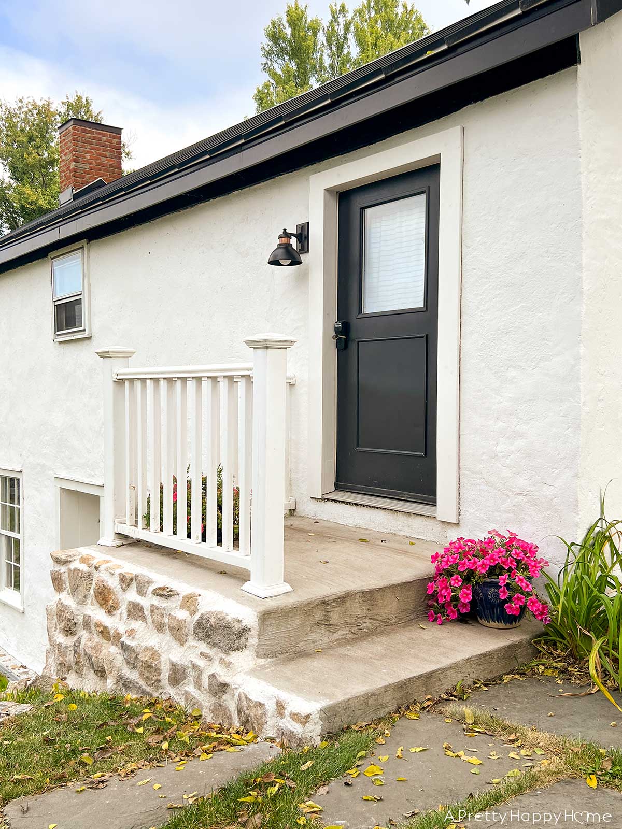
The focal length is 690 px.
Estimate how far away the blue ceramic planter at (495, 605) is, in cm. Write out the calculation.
Edge pixels: (474, 609), (525, 609)
Actual span ≈ 24.3 cm
Span in pixels = 525 - 474 = 51 px
Distance = focal length * actual span / span in pixels = 690 * 24.3 / 51 = 328.8 cm
